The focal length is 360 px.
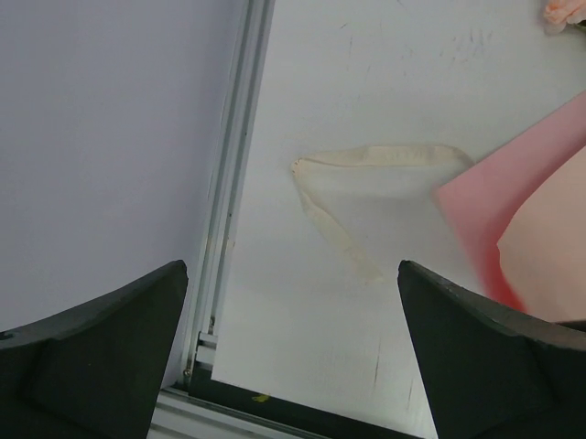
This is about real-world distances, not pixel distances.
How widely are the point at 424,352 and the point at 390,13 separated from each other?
1.540ft

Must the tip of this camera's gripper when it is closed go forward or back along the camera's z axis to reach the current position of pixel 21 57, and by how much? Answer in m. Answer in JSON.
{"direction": "forward", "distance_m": 0.114}

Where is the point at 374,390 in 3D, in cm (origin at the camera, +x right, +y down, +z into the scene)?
(9.3, 19.5, 41.9)

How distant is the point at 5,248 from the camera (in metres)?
0.275

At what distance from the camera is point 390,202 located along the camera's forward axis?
1.429 ft

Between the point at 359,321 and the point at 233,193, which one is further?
the point at 233,193

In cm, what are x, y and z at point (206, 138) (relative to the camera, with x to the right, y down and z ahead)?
(-12.9, -12.6, 52.0)

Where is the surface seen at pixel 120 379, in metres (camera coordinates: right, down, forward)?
(-0.046, 0.040, 0.093)

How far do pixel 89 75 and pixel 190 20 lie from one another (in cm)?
18.0

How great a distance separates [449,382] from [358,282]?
34.0 centimetres

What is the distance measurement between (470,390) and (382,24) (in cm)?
48.3

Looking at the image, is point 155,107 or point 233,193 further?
point 233,193

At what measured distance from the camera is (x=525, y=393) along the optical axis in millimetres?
66

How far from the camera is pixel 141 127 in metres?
0.393

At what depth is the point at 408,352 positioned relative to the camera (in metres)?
0.413

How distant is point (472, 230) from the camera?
408 mm

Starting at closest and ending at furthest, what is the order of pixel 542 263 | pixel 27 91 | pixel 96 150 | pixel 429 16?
pixel 27 91 → pixel 96 150 → pixel 542 263 → pixel 429 16

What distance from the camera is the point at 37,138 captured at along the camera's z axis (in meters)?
0.284

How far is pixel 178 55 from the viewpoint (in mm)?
431

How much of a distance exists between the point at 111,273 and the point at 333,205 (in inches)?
10.58

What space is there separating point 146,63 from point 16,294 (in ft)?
0.849

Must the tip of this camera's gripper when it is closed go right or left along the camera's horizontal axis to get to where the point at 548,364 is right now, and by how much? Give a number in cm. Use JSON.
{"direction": "right", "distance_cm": 4.4}

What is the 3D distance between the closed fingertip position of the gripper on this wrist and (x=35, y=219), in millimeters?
259

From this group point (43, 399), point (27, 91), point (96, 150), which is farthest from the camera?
point (96, 150)

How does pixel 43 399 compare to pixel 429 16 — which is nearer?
pixel 43 399

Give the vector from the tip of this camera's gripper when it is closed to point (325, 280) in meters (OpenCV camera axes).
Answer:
(0.039, 0.051, 0.298)

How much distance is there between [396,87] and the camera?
0.447 m
